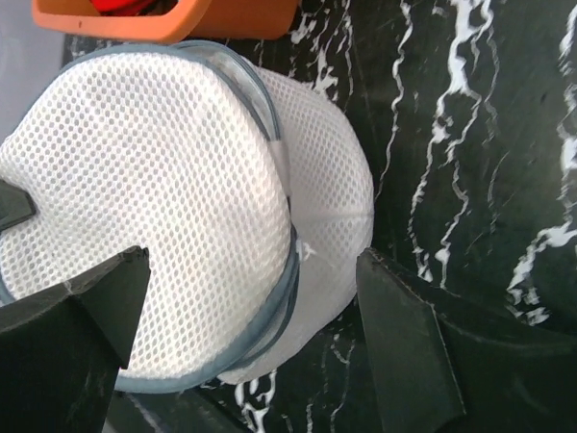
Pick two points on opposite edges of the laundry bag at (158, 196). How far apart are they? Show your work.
Physical size ~ 18.9 cm
Endpoints: (35, 101), (324, 324)
Apparent size = sqrt((324 - 35)**2 + (324 - 101)**2) = 365 px
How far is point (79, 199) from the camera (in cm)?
20.7
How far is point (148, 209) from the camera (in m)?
0.20
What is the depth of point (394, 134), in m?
0.26
